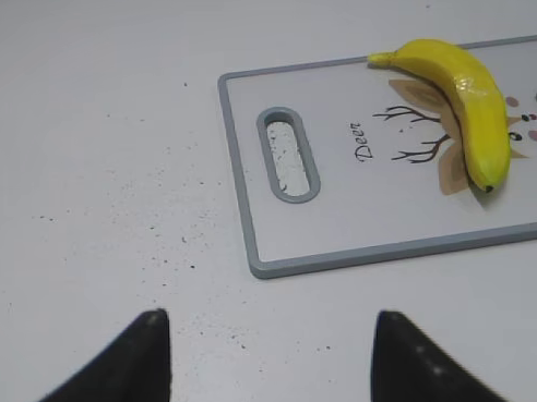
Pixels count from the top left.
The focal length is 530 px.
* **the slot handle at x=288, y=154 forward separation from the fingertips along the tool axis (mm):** 322
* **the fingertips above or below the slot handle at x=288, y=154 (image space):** below
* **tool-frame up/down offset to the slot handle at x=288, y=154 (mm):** down 39
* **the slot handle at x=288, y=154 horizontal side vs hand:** right
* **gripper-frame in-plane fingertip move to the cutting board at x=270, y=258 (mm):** right 2 / down 91
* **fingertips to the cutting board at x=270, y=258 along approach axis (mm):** 236
